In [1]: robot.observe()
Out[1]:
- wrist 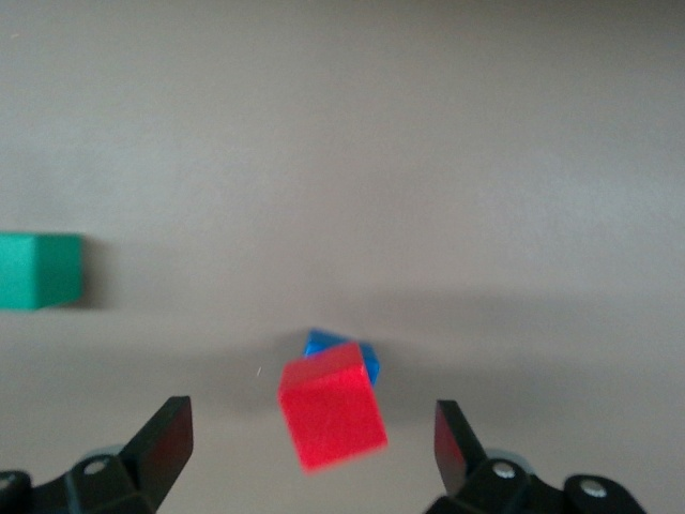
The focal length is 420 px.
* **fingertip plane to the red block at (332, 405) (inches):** 2
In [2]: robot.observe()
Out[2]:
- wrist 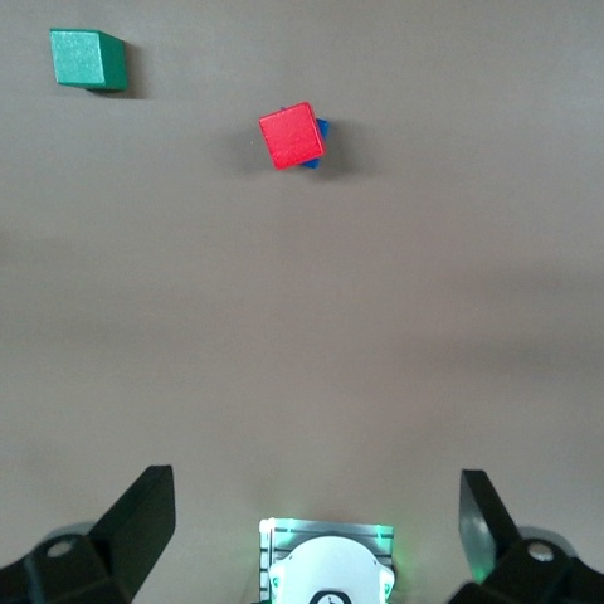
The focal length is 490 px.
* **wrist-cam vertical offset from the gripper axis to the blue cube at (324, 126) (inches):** 8 up
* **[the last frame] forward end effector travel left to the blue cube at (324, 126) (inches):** 14
